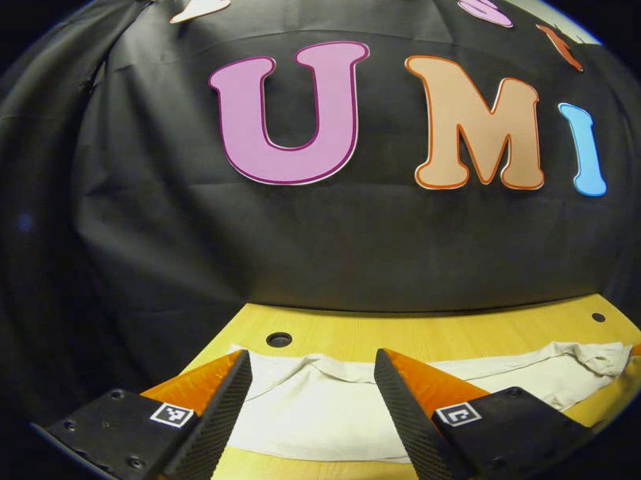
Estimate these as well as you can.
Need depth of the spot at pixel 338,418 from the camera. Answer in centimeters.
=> 27.5 centimetres
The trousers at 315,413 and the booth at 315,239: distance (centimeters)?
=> 35.6 centimetres
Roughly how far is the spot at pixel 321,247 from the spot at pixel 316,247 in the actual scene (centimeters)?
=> 1.0 centimetres
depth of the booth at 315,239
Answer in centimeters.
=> 49.8 centimetres
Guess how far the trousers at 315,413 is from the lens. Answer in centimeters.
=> 28.5 centimetres
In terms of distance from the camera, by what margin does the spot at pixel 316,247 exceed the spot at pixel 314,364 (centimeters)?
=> 13.0 centimetres
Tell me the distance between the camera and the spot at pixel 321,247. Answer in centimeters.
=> 50.3 centimetres
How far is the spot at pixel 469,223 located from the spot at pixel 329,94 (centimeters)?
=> 37.2 centimetres
